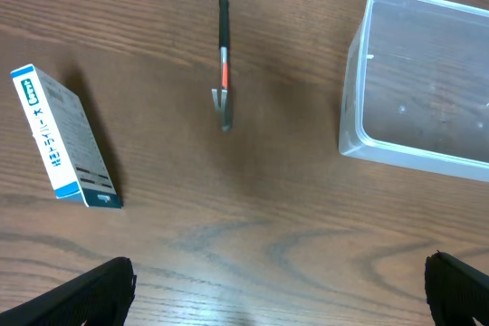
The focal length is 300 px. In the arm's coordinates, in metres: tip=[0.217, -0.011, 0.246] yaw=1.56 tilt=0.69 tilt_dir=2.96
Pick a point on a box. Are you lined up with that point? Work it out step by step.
Box: pixel (67, 136)
Spot straight below the gripper: (248, 241)
Offset right in the picture ~ -0.180 m
Offset up in the picture ~ 0.098 m
Picture right, in the arm's axes = (cos(yaw), sin(yaw)) = (cos(1.56), sin(1.56)) = (0.011, 1.000)
Picture up, in the arm's axes = (-sin(yaw), cos(yaw)) = (-1.000, 0.011)
Move = offset right * picture right + offset up * picture up = -0.180 * (0.011, 1.000) + 0.098 * (-1.000, 0.011) = (-0.100, -0.179) m
Target = tip + move = (0.217, -0.011) + (-0.100, -0.179) = (0.117, -0.190) m
Distance to move = sqrt((-0.100)**2 + (-0.179)**2) = 0.205 m
Lined up (within 0.02 m)? 0.205 >= 0.02, so no
